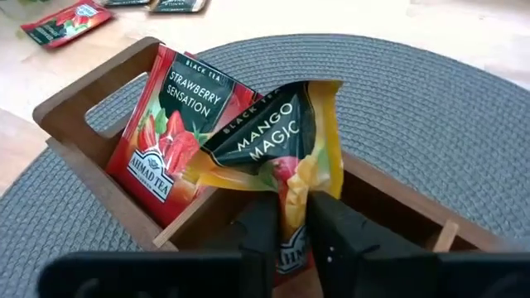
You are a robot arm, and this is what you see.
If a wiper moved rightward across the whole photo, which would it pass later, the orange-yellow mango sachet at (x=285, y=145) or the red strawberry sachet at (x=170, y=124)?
the orange-yellow mango sachet
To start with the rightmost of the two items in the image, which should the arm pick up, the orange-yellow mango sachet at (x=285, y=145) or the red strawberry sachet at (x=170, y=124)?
the orange-yellow mango sachet
